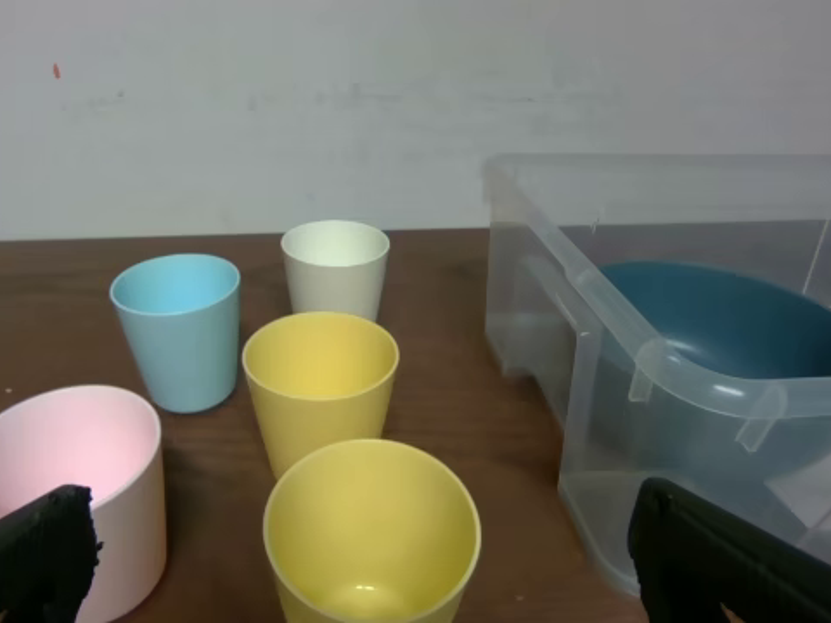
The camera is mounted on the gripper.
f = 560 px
To switch this shot from landscape to portrait, suppose you rotate it a quarter turn to the right, clockwise. Would the light blue cup seen at 177,293 then sit above or below the yellow cup seen at 319,357? Above
Listing them left to right as the camera sees them, which should I name first, the pink cup seen at 77,435 or the yellow cup seen at 319,357? The pink cup
Would a gripper entering from the right border of the photo reach the pink cup seen at 77,435 sooner than one entering from the left border? No
